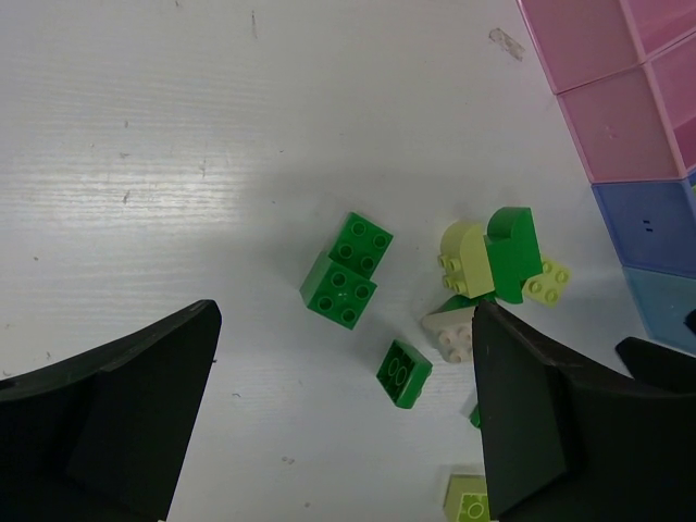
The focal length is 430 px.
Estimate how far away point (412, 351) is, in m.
0.294
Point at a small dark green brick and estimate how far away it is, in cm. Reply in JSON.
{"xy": [405, 370], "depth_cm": 28.3}
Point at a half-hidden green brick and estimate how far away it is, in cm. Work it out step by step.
Pixel: (334, 293)
Edges: (323, 315), (348, 270)
Size in the image = √((348 - 323)² + (315 - 270)²) = 51 px
Actual size ≈ 3.0 cm
Depth = focal length × actual size / size in the image = 430 × 3.0 / 51 = 25.3 cm
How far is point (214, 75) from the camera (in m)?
0.263
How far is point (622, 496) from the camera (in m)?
0.062
